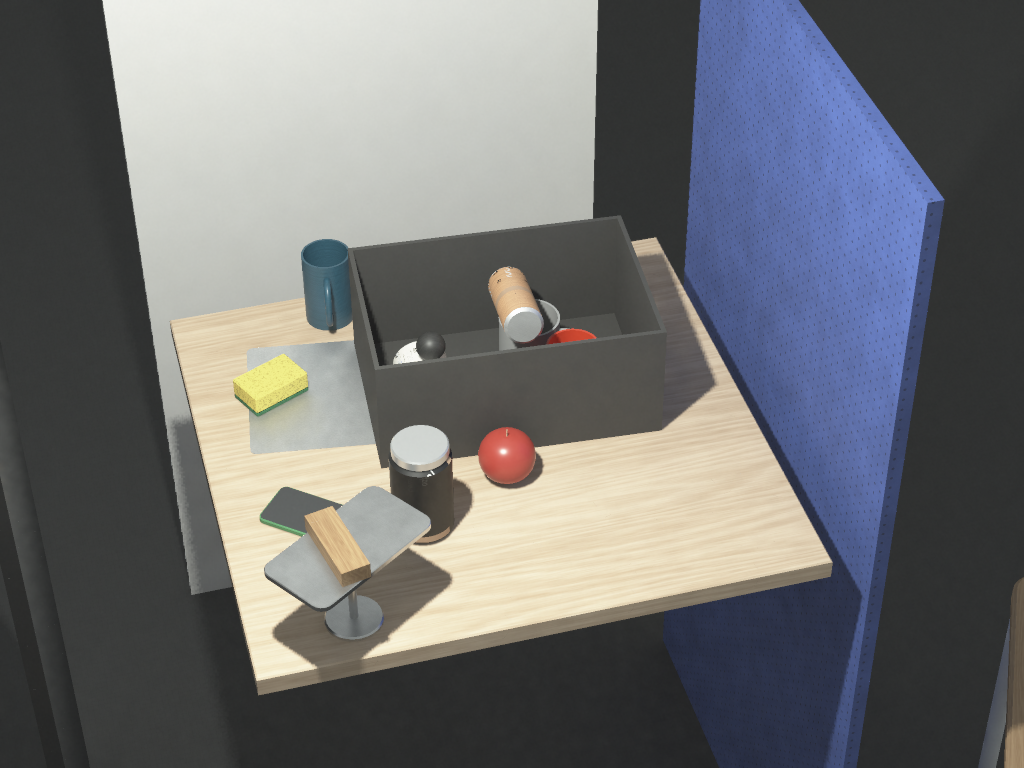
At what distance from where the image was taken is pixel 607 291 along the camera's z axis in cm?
301.4

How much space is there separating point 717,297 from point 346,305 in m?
0.55

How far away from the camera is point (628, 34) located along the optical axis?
17.545 feet

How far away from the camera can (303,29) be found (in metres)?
3.20

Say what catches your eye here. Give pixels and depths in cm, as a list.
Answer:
- mug [326, 284]: 294.6 cm
- sponge [270, 385]: 288.1 cm

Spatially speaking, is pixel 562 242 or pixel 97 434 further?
pixel 97 434

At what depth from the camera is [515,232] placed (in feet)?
9.56

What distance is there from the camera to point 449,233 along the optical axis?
3.52 metres

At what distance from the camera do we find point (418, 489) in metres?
2.63

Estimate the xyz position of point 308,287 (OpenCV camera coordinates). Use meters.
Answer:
(-0.285, -0.135, 2.984)

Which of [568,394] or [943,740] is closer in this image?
[568,394]

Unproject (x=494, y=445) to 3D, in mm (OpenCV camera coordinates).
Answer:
(-23, 79, 2740)

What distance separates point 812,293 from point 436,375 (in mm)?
491

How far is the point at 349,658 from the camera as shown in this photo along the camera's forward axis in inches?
100.40

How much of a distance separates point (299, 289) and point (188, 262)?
0.20 m

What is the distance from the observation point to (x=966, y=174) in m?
4.88

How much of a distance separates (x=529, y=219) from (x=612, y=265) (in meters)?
0.58

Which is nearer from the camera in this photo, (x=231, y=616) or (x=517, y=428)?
(x=517, y=428)
